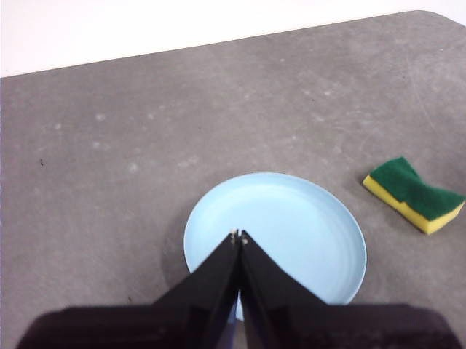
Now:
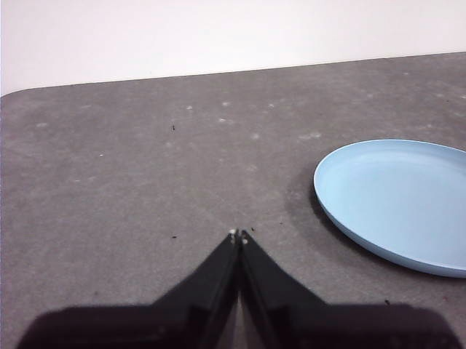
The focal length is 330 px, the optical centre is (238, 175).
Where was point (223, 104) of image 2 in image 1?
[98, 118]
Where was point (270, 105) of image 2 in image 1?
[149, 116]
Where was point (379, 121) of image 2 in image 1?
[252, 133]
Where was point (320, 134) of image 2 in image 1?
[197, 158]
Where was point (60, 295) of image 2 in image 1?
out of view
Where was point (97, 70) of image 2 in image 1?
out of view
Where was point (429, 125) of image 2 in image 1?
[293, 136]
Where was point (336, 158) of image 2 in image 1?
[206, 203]
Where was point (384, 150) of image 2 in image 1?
[249, 183]
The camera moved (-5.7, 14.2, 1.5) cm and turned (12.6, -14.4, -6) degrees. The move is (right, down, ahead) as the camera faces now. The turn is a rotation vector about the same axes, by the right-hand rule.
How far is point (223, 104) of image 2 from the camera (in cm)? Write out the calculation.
Match in image 1: (98, 118)
Lens distortion: small
With the camera's turn undone = (98, 118) rotated by (-12.6, 14.4, 6) degrees = (192, 184)
Disparity in y = 184 - 104 = 80 px
Pixels from centre = 184 - 175 = 9 px
Depth = (focal length * move down - pixels from centre * move ahead) / disparity = (330 * 14.2 - 9 * 1.5) / 80 = (4686 - 13.5) / 80 = 4672.5 / 80 = 58.4 cm
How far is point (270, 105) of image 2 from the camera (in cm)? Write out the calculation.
Match in image 1: (149, 116)
Lens distortion: small
With the camera's turn undone = (149, 116) rotated by (-12.6, 14.4, 6) degrees = (237, 186)
Disparity in y = 186 - 105 = 81 px
Pixels from centre = 186 - 175 = 11 px
Depth = (focal length * move down - pixels from centre * move ahead) / disparity = (330 * 14.2 - 11 * 1.5) / 81 = (4686 - 16.5) / 81 = 4669.5 / 81 = 57.6 cm
